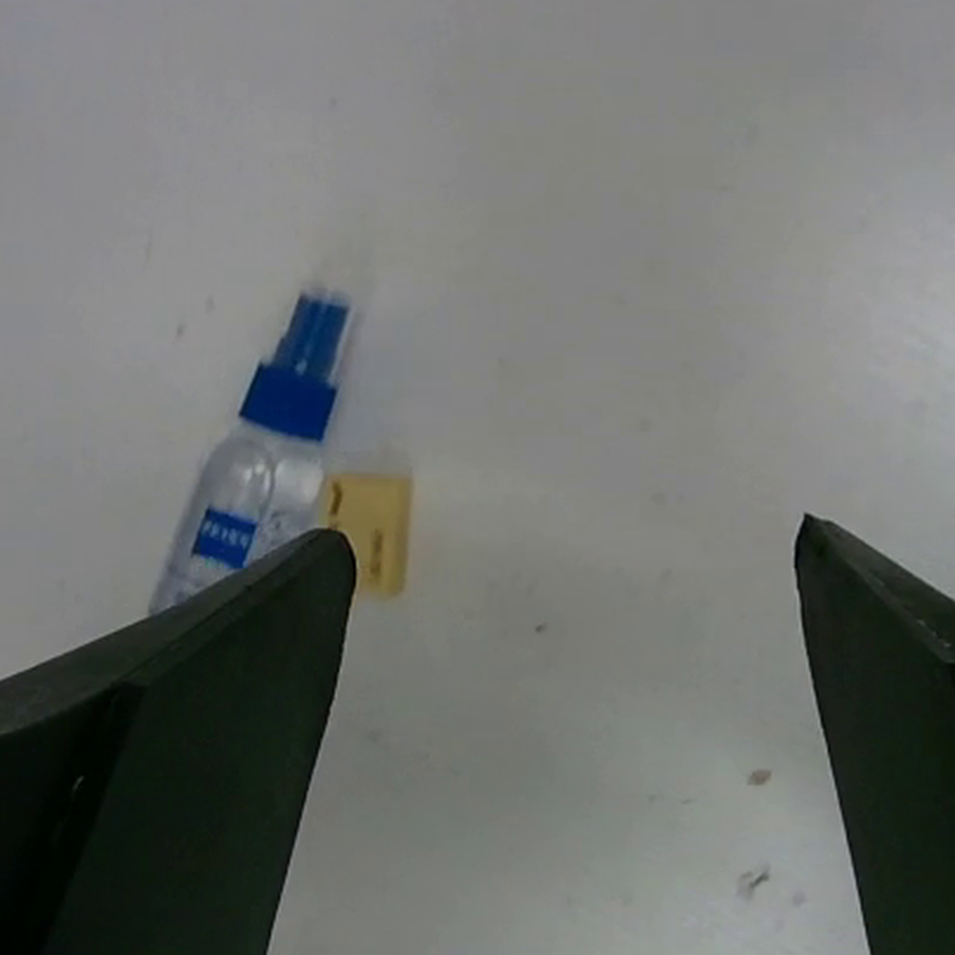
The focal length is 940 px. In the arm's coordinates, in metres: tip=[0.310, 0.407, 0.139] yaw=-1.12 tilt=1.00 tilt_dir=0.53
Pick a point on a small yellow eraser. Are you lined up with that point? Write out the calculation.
Small yellow eraser: pixel (369, 505)
Going straight down, the gripper lands at: (639, 540)
Gap right in the image ≈ -0.072 m
Gap up in the image ≈ 0.010 m
Image right, in the arm's axes = (cos(yaw), sin(yaw)) = (cos(-1.12), sin(-1.12)) = (0.436, -0.900)
Image up, in the arm's axes = (-sin(yaw), cos(yaw)) = (0.900, 0.436)
Move = gap right × image right + gap up × image up = -0.072 × (0.436, -0.900) + 0.010 × (0.900, 0.436) = (-0.022, 0.069) m
Target = tip + move = (0.310, 0.407) + (-0.022, 0.069) = (0.288, 0.476) m
Length of the move = √((-0.022)² + 0.069²) = 0.072 m
Lined up (within 0.02 m)? 0.072 ≥ 0.02, so no
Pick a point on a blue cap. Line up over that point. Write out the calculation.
Blue cap: pixel (288, 399)
Going straight down, the gripper lands at: (639, 540)
Gap right in the image ≈ -0.089 m
Gap up in the image ≈ 0.038 m
Image right, in the arm's axes = (cos(yaw), sin(yaw)) = (cos(-1.12), sin(-1.12)) = (0.436, -0.900)
Image up, in the arm's axes = (-sin(yaw), cos(yaw)) = (0.900, 0.436)
Move = gap right × image right + gap up × image up = -0.089 × (0.436, -0.900) + 0.038 × (0.900, 0.436) = (-0.005, 0.097) m
Target = tip + move = (0.310, 0.407) + (-0.005, 0.097) = (0.305, 0.504) m
Length of the move = √((-0.005)² + 0.097²) = 0.097 m
Lined up to begin with (within 0.02 m)? 0.097 ≥ 0.02, so no
